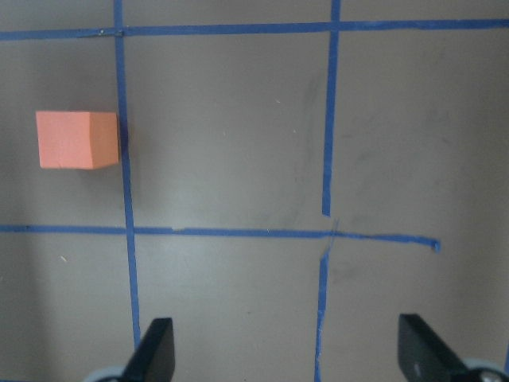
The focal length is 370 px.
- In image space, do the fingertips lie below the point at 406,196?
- Yes.
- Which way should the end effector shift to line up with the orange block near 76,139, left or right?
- Left, as far as I can tell.
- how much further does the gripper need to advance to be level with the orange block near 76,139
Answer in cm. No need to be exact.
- Around 24 cm to go.
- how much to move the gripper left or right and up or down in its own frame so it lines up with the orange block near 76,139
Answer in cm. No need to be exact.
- Shift 20 cm to the left and 9 cm up.
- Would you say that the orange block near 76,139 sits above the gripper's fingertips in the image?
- Yes.
